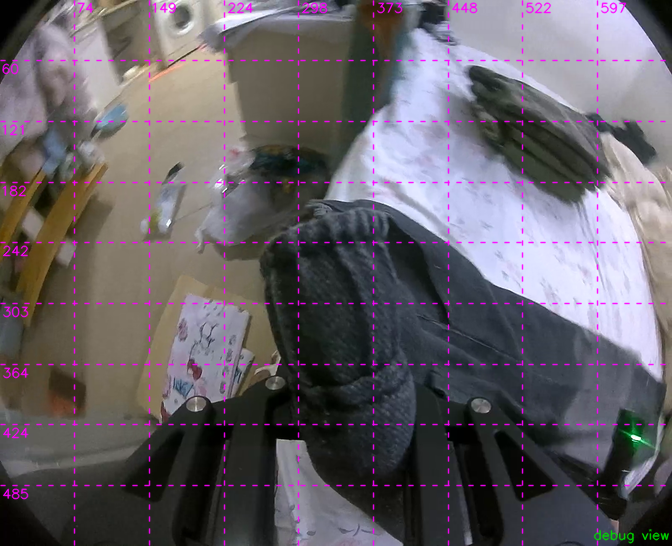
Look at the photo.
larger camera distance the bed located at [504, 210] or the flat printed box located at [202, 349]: flat printed box
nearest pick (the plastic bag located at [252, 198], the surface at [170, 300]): surface at [170, 300]
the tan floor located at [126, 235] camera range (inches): 28.0
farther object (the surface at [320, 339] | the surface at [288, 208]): surface at [288, 208]
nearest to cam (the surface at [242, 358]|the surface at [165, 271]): surface at [242, 358]
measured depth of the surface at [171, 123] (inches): 38.5
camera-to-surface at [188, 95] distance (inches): 43.1
